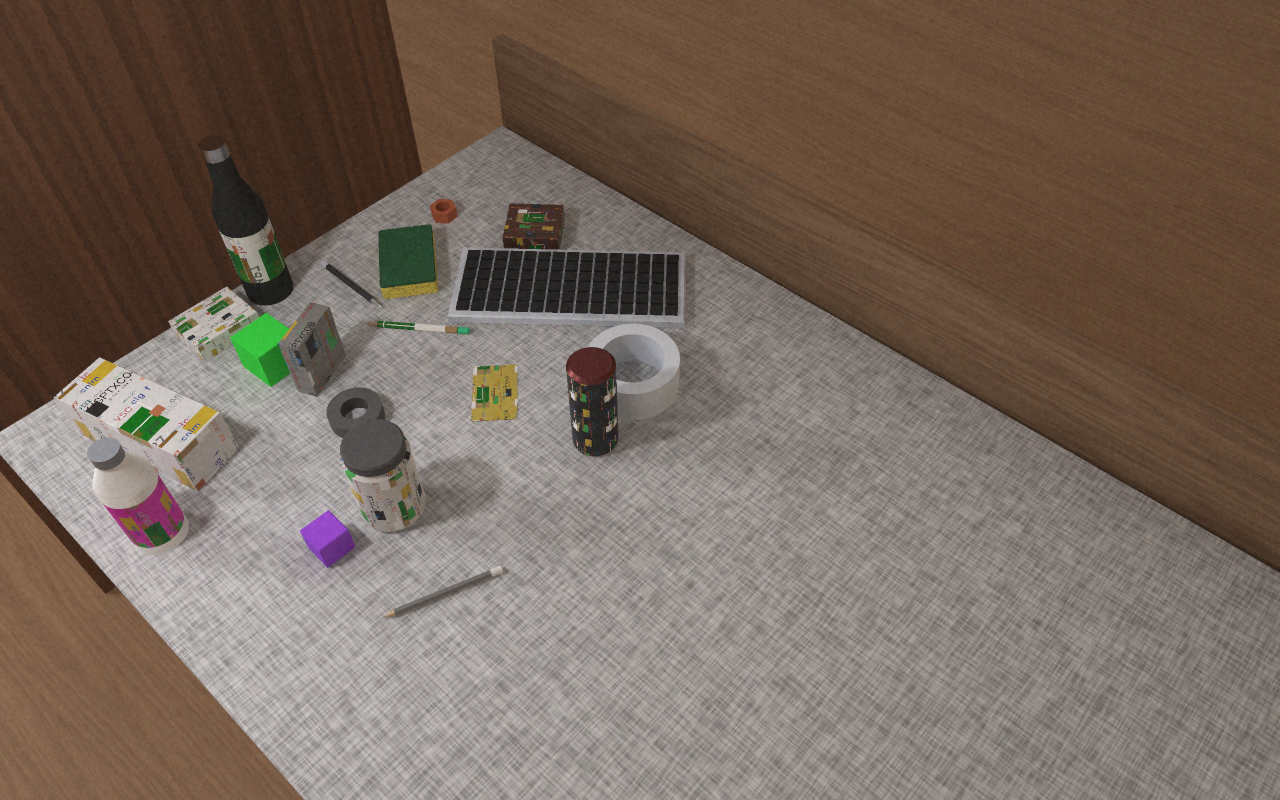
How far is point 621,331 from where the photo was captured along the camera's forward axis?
119.6cm

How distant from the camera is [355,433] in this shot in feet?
3.319

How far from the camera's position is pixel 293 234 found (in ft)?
5.524

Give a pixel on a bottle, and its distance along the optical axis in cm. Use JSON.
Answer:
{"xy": [245, 228], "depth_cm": 119.7}

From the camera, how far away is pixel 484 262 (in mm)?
1319

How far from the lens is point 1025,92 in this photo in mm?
2770

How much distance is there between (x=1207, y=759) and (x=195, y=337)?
118.1 cm

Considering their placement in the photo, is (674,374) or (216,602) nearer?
(216,602)

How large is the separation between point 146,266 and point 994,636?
50.62 inches

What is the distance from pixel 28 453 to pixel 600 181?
32.21 inches

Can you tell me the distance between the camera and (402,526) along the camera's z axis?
1066 mm

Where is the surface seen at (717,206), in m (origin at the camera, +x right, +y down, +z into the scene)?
(0.103, -0.257, 1.324)

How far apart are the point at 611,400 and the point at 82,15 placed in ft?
2.759

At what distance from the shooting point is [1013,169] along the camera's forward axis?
2.552 meters

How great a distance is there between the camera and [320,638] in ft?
3.265

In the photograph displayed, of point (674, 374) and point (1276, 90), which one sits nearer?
point (674, 374)

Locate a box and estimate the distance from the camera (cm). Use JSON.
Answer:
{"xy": [534, 226], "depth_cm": 135.0}

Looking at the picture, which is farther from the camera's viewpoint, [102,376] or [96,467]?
[102,376]

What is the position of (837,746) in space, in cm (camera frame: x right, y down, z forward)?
(18.3, 32.1, 92.4)
